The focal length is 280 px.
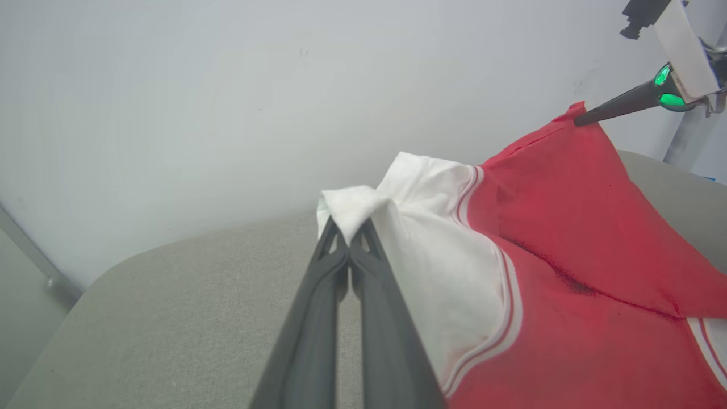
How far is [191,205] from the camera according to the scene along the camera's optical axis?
619 mm

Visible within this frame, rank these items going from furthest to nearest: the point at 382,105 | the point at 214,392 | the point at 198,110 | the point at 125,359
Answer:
the point at 382,105, the point at 198,110, the point at 125,359, the point at 214,392

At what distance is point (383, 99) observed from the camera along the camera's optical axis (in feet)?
2.000

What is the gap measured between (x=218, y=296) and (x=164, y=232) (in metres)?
0.402

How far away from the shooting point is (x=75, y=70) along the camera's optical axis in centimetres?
44.5

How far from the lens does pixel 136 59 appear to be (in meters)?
0.464

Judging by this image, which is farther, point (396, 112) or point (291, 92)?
point (396, 112)

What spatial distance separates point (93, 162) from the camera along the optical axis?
0.522m

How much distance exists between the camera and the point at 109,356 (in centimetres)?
29.3

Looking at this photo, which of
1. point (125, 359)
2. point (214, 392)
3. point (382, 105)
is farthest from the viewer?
point (382, 105)

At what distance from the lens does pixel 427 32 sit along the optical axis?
56.5 cm

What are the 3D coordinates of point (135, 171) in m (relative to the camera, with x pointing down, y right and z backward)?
(-0.047, -0.465, -0.552)

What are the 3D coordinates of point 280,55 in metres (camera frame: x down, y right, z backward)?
(-0.261, -0.156, -0.520)

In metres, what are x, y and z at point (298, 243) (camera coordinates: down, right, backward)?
(0.074, -0.100, -0.424)

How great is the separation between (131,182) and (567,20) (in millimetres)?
1029

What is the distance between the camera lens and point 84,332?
33.0 cm

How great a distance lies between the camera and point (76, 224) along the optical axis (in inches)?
22.56

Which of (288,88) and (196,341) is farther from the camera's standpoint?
(288,88)

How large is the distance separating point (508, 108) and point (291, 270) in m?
0.653

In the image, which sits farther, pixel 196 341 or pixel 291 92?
pixel 291 92

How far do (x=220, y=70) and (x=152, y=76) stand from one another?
11.6 centimetres

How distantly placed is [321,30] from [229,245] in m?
0.416

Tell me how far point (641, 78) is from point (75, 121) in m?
1.382
